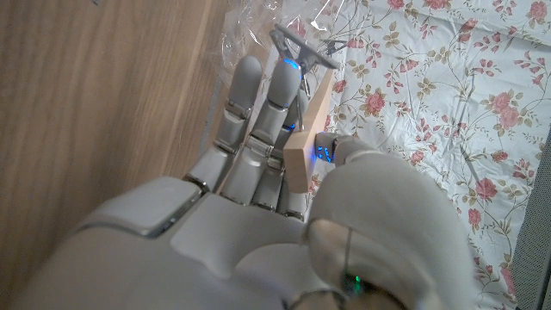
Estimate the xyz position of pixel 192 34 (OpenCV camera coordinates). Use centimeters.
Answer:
(-11.2, -15.1, 24.7)

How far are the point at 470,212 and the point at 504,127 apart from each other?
254mm

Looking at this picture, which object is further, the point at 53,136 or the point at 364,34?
the point at 364,34

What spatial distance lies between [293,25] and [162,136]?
1.853ft

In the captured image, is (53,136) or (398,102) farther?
(398,102)

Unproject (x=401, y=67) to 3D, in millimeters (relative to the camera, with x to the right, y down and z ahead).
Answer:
(385, -274, 603)

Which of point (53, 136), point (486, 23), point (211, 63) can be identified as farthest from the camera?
point (486, 23)

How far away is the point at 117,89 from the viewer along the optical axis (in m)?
0.171

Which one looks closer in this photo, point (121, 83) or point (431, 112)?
point (121, 83)

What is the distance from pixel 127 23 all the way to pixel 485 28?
88.1 cm

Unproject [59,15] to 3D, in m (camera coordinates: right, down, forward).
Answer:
(-0.142, -0.087, 0.124)

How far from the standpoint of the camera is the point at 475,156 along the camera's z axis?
1.899 ft

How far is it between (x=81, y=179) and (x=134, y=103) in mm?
77

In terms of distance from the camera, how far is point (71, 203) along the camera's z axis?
0.159 m

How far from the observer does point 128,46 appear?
17.1cm

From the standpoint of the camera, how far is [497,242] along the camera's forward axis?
23.07 inches

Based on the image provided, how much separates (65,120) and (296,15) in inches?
25.93

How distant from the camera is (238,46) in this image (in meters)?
0.383

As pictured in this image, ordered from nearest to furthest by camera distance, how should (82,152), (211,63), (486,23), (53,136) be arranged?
(53,136) < (82,152) < (211,63) < (486,23)

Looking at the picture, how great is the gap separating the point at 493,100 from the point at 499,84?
0.147ft

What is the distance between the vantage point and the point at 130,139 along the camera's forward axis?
0.197 metres

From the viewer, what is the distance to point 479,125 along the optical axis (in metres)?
0.576

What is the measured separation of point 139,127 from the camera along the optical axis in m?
0.205
